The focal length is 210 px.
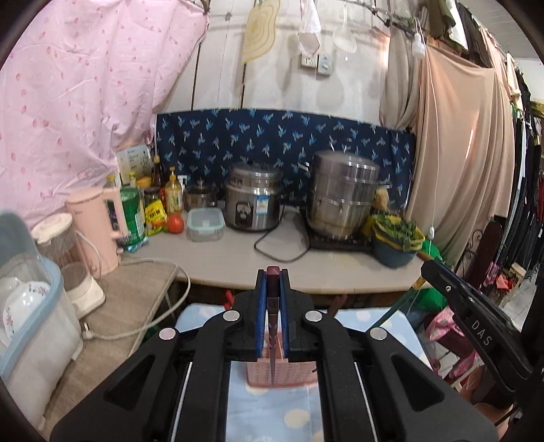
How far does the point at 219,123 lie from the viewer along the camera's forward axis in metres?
0.942

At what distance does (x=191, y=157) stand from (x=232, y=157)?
23.4cm

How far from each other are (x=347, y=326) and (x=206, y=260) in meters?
0.491

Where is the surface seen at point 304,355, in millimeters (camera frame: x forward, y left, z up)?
(64, -12, -49)

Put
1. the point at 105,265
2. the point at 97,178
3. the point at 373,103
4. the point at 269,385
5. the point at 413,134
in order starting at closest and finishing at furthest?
the point at 269,385, the point at 105,265, the point at 97,178, the point at 413,134, the point at 373,103

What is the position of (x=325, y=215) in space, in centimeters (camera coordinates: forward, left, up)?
(77.2, -19.9, 1.9)

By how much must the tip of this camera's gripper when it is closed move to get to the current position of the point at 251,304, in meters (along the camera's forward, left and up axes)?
(-0.043, 0.009, -0.003)

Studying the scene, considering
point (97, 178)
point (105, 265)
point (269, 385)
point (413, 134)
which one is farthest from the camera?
point (413, 134)

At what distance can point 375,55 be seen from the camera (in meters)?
0.853

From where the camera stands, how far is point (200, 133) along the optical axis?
96.8 cm

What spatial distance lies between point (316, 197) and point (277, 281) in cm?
69.9

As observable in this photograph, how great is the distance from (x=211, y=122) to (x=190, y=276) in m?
0.756

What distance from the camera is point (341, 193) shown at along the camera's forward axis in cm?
71.1

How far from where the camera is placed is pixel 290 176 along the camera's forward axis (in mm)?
1084

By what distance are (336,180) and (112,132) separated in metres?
0.932

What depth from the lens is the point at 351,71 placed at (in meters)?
0.915

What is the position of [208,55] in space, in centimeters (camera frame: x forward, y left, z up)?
(86.2, 36.0, 92.6)

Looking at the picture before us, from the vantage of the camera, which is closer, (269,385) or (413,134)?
(269,385)

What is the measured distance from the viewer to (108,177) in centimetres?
66.4

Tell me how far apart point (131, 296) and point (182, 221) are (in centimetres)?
42.4

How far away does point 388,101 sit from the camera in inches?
36.70

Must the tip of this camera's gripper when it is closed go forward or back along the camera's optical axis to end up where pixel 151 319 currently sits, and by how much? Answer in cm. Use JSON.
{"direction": "forward", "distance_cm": 26.2}

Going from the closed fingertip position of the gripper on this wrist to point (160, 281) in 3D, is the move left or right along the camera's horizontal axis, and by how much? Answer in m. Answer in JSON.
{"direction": "left", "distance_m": 0.314}

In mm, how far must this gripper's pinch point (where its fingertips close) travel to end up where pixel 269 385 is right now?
366

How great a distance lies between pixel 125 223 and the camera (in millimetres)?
513

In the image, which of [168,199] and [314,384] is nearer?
[314,384]

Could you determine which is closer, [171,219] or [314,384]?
[314,384]
